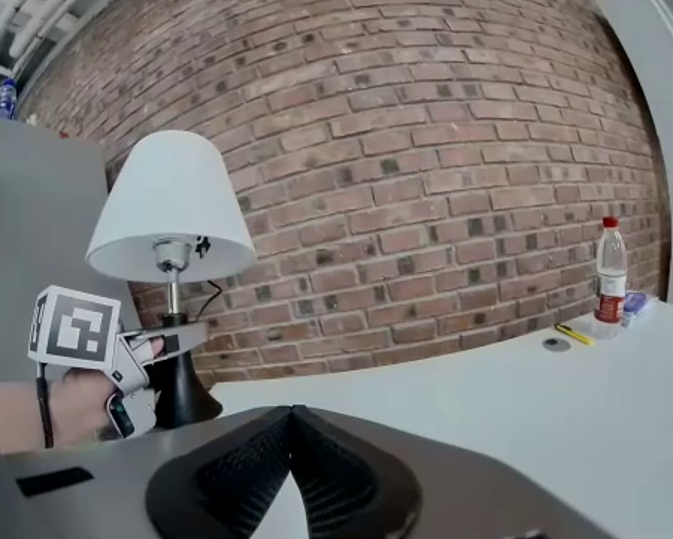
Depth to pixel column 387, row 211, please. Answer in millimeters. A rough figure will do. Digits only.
526
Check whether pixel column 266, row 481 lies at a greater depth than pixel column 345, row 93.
no
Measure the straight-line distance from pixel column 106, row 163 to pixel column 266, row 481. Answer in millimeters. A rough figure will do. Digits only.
958
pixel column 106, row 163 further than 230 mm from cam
yes
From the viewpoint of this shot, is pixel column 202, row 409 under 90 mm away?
no
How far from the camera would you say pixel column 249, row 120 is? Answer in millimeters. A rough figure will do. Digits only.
495
